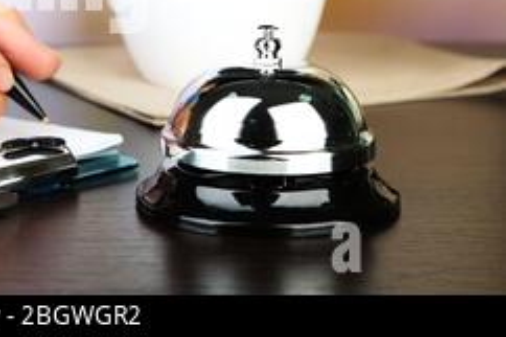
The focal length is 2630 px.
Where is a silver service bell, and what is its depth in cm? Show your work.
Position in the image: (268, 153)
Edge pixels: (164, 149), (373, 158)
Span in pixels = sqrt((373 - 164)^2 + (158 - 149)^2) = 209 px
Actual span: about 7.4 cm
Distance = focal length * actual span / span in pixels = 2630 * 7.4 / 209 = 93.1 cm
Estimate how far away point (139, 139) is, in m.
1.09
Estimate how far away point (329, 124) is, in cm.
93.0
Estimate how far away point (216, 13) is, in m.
1.15
